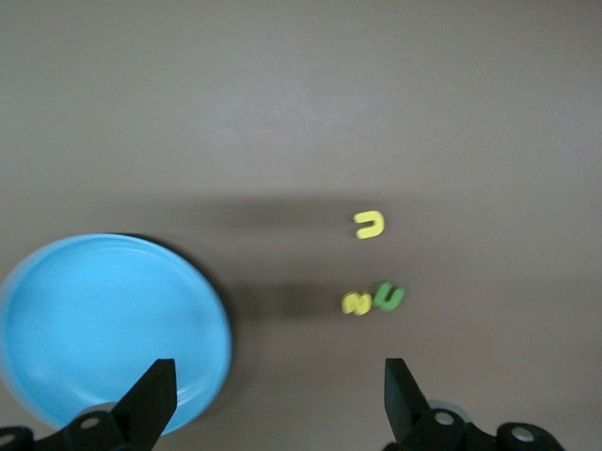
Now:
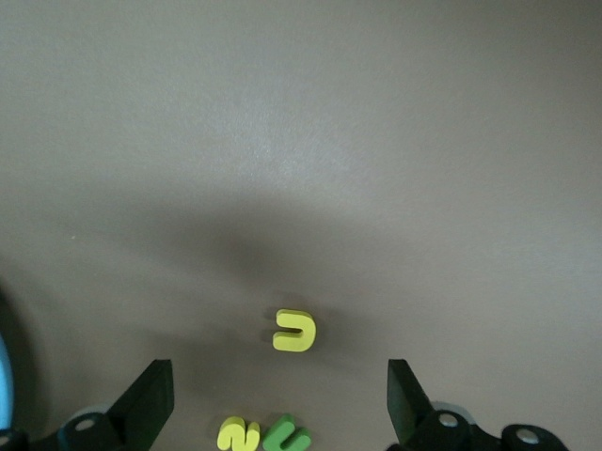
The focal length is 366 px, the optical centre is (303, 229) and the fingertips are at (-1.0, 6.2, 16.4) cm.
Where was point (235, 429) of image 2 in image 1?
[354, 297]
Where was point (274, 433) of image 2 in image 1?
[379, 291]
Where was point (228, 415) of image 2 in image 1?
[345, 293]
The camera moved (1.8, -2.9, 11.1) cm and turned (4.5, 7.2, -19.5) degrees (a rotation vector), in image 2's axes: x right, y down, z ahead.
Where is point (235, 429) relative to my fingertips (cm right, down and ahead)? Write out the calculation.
Match in image 1: (354, 297)
Lens distortion: small
Corrected for the turn = (354, 297) rotated by (-4.5, -7.2, 19.5) degrees = (278, 332)
Parallax in y = 332 − 429 = -97 px
Pixels from centre = 332 − 229 = 103 px
Depth = (focal length × move down − pixels from centre × move ahead) / parallax = (366 × (-2.9) − 103 × 11.1) / (-97) = (-1061.4 − 1143.3) / (-97) = -2204.7 / (-97) = 22.7 cm
Right of the camera ≈ -4.3 cm
Down from the camera ≈ 12.6 cm
From the fingertips = (right, down, depth) − fingertips = (-4.3, 12.6, 22.7) − (-1.0, 6.2, 16.4) = (-3.3, 6.4, 6.3) cm
Between the fingers? no
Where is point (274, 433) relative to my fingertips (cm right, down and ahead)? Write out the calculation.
Match in image 1: (379, 291)
Lens distortion: small
Corrected for the turn = (379, 291) rotated by (-4.5, -7.2, 19.5) degrees = (304, 334)
Parallax in y = 334 − 433 = -99 px
Pixels from centre = 334 − 229 = 105 px
Depth = (focal length × move down − pixels from centre × move ahead) / parallax = (366 × (-2.9) − 105 × 11.1) / (-99) = (-1061.4 − 1165.5) / (-99) = -2226.9 / (-99) = 22.5 cm
Right of the camera ≈ -1.8 cm
Down from the camera ≈ 12.7 cm
From the fingertips = (right, down, depth) − fingertips = (-1.8, 12.7, 22.5) − (-1.0, 6.2, 16.4) = (-0.8, 6.5, 6.1) cm
Between the fingers? no
